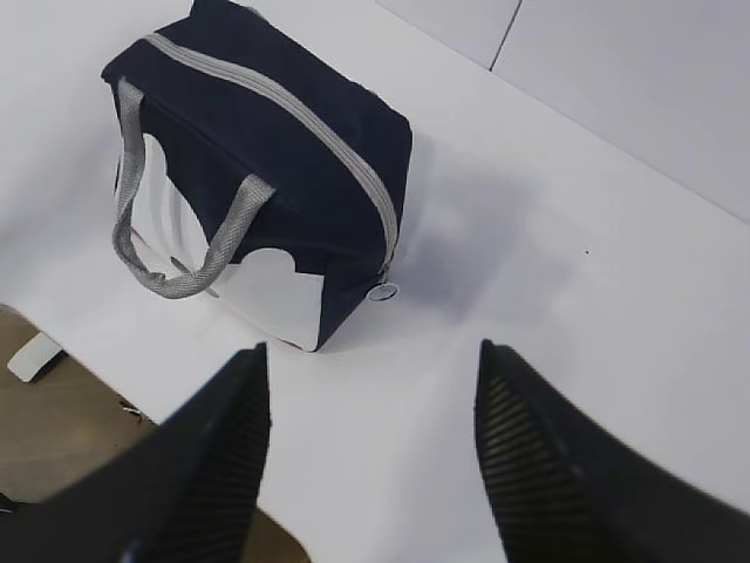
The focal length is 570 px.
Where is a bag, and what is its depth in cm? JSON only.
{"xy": [264, 164], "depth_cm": 34.9}
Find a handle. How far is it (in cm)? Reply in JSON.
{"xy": [253, 192], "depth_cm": 34.7}
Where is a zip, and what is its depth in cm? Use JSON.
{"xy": [219, 69], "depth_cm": 39.1}
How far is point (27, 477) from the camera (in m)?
1.18
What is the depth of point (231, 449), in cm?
9.2
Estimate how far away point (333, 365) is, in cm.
51.9
